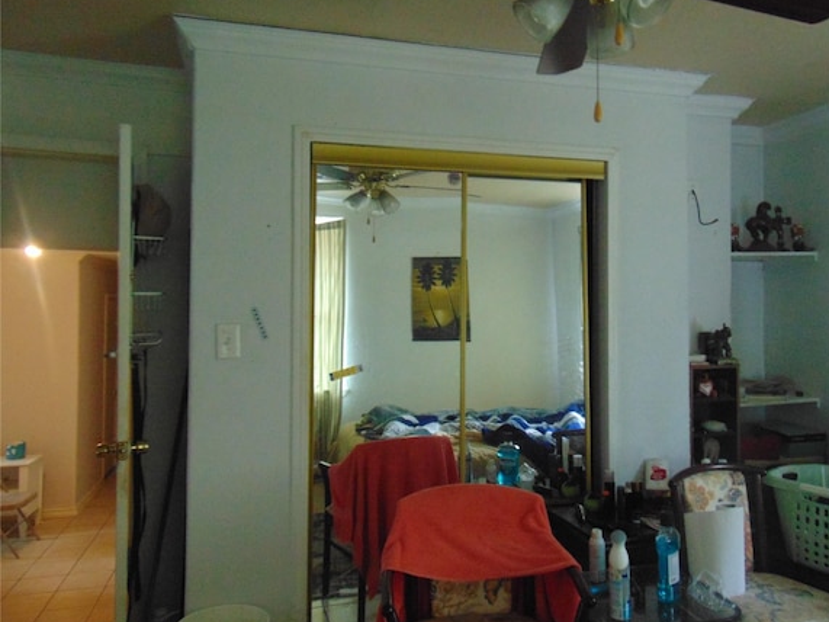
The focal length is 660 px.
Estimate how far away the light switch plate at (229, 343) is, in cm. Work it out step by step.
Edge pixels: (228, 323), (228, 359)
True size ≈ 14.0 cm
Apparent size = 359 - 323 = 36 px
Depth = focal length × true size / apparent size = 660 × 14.0 / 36 = 256.7 cm
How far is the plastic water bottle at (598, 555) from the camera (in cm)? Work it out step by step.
Edge pixels: (597, 527), (598, 583)
True size ≈ 19.2 cm
Apparent size = √((598 - 597)² + (583 - 527)²) = 56 px
Depth = focal length × true size / apparent size = 660 × 19.2 / 56 = 226.3 cm
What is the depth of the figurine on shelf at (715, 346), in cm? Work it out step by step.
Edge pixels: (724, 323), (724, 360)
True size ≈ 19.2 cm
Apparent size = 360 - 323 = 37 px
Depth = focal length × true size / apparent size = 660 × 19.2 / 37 = 342.5 cm
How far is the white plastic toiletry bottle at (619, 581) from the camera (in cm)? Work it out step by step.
Edge pixels: (618, 529), (621, 621)
True size ≈ 28.1 cm
Apparent size = √((621 - 618)² + (621 - 529)²) = 92 px
Depth = focal length × true size / apparent size = 660 × 28.1 / 92 = 201.6 cm
